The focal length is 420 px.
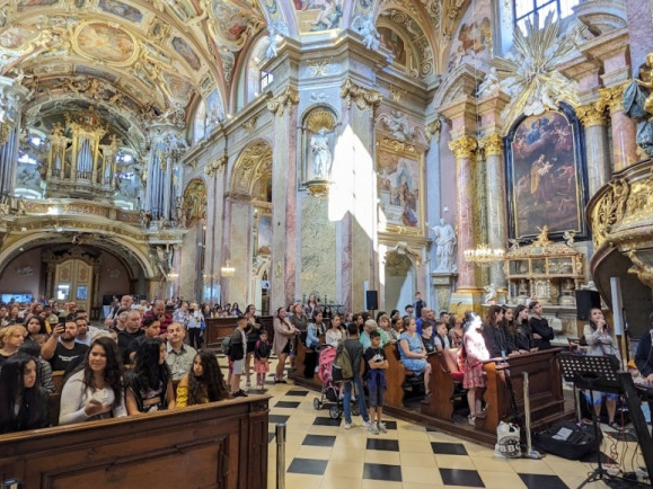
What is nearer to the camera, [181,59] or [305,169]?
[305,169]

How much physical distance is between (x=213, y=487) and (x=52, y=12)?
1829 centimetres

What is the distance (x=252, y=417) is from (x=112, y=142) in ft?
75.4

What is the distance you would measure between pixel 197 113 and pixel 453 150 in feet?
41.5

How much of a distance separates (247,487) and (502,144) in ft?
37.9

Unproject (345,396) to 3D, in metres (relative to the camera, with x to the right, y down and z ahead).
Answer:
(0.22, 1.78, 4.99)

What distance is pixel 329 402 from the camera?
5885 mm

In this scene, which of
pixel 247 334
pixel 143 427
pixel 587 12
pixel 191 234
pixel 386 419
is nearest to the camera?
pixel 143 427

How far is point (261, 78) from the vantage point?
598 inches

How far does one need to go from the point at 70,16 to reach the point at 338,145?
12.0 metres

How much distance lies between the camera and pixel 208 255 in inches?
638

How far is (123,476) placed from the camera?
7.31 feet

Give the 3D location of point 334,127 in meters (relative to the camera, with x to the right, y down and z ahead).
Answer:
(0.21, -3.19, 11.58)

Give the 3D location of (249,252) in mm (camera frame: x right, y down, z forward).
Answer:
(-2866, 313, 15748)

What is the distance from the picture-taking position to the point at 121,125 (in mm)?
22090

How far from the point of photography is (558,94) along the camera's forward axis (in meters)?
10.7

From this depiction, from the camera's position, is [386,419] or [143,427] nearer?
[143,427]

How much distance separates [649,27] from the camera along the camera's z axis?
6.42m

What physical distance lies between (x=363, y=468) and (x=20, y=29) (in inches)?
769

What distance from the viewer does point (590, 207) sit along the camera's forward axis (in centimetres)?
608

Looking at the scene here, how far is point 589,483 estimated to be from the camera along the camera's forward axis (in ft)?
11.5

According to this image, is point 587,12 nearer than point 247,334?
No

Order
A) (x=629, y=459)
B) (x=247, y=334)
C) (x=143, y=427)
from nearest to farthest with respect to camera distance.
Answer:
(x=143, y=427) < (x=629, y=459) < (x=247, y=334)
